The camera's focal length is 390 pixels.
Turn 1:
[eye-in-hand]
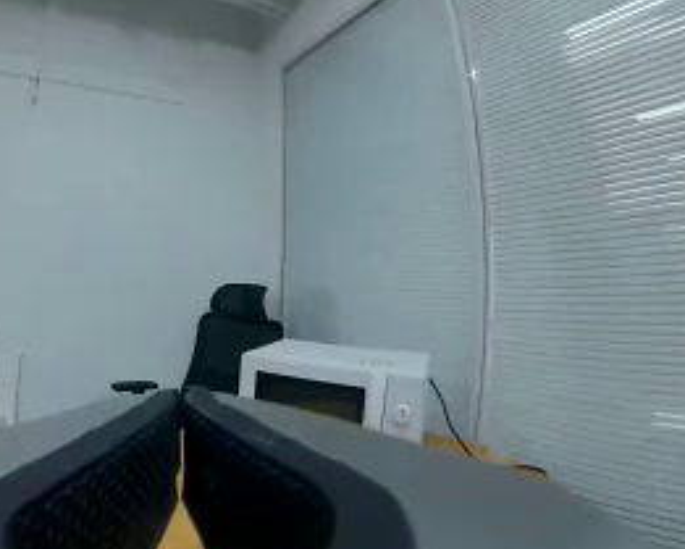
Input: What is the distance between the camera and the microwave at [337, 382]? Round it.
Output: Approx. 0.9 metres
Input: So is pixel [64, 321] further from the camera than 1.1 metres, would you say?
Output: Yes
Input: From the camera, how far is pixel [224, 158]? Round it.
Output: Approx. 2.1 metres
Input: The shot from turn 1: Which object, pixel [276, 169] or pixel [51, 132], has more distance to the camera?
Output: Pixel [276, 169]
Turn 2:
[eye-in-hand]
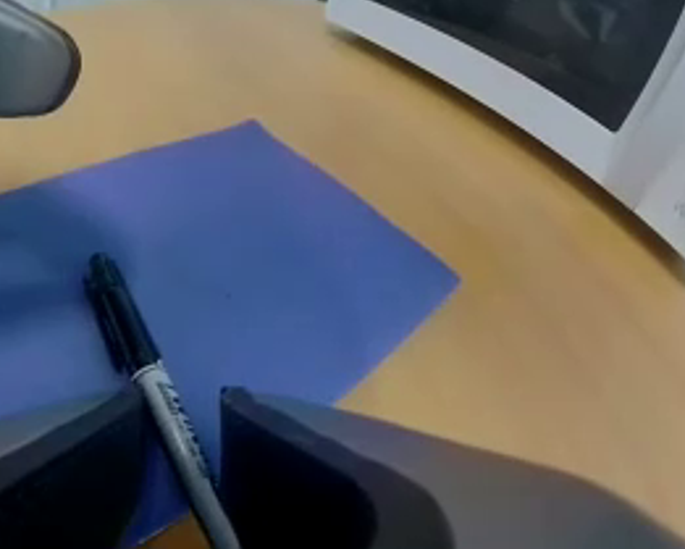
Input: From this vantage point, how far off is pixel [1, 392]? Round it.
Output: Approx. 0.1 metres
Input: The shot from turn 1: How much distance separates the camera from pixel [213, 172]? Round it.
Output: Approx. 2.0 metres
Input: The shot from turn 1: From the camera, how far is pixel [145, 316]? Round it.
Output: Approx. 1.8 metres
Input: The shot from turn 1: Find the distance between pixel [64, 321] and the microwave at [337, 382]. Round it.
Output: Approx. 1.4 metres
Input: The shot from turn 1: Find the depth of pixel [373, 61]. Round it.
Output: Approx. 1.6 metres
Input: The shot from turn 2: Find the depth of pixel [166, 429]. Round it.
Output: Approx. 0.1 metres
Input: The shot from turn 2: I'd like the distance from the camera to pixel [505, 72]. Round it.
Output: Approx. 0.3 metres
